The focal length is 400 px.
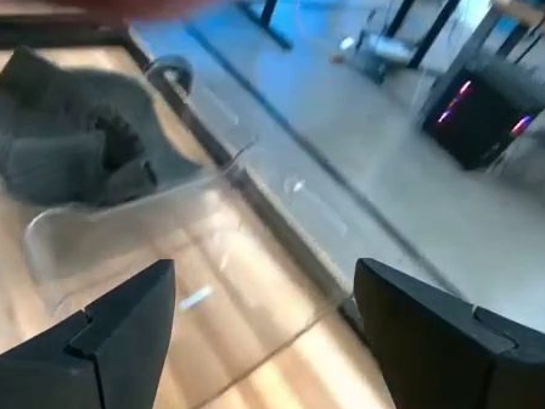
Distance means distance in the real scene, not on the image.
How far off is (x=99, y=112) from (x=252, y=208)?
0.694ft

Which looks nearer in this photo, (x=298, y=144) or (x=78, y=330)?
(x=78, y=330)

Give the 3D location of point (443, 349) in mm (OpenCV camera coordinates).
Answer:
(30, 26, 73)

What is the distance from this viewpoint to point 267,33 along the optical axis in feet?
10.400

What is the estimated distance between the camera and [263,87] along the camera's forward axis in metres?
2.533

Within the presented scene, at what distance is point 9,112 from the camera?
0.334 m

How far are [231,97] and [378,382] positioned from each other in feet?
6.953

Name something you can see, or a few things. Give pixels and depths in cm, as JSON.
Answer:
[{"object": "dark hat", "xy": [63, 125], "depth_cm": 36.5}]

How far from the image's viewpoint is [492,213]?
2362 millimetres

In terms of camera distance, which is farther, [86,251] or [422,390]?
[86,251]

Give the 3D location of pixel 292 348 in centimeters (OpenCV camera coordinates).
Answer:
(1.9, 14.0, 38.5)

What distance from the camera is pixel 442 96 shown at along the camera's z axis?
2719 millimetres

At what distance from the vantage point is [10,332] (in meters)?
0.301

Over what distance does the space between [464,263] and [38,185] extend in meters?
1.997

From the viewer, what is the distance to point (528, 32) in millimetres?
2633

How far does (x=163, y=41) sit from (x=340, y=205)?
5.243 ft

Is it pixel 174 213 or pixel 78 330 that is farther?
pixel 174 213

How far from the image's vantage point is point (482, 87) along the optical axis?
2.498m
